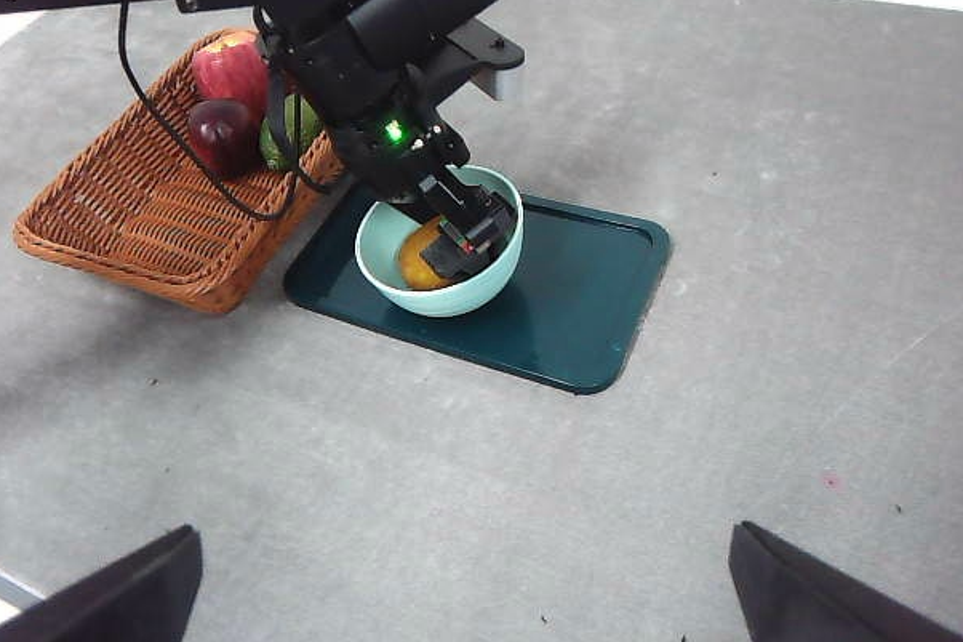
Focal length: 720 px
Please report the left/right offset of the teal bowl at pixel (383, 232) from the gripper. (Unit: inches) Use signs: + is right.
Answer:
-2.3
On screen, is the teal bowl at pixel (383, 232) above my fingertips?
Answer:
yes
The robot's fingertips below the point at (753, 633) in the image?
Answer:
no
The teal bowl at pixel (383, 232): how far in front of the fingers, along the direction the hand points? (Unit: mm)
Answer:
415
